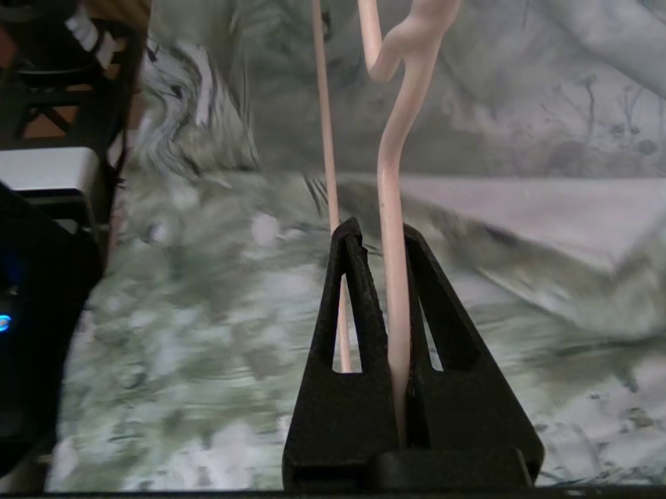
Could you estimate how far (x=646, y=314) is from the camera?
191 mm

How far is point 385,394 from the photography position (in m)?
0.078

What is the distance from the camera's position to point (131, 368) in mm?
312

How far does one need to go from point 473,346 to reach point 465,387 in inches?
0.40

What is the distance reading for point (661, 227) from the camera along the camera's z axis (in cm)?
20.2

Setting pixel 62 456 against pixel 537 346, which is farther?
pixel 62 456

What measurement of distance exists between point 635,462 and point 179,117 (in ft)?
1.353

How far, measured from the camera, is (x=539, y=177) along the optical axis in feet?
0.825

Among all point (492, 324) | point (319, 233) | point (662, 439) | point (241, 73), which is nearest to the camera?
point (662, 439)

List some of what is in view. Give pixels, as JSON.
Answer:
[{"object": "hanger", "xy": [393, 208]}]

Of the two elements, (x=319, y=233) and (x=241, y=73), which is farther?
(x=241, y=73)

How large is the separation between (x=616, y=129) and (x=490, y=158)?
0.068 metres

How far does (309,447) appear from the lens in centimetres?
7.0

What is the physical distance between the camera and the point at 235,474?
0.236 m

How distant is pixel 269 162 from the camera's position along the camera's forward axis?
345mm

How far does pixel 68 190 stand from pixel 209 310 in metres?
0.245

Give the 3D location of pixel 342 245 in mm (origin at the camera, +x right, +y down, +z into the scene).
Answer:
(2, -1, 115)

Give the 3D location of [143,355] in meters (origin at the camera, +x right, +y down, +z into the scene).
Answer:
(-0.131, 0.073, 0.311)
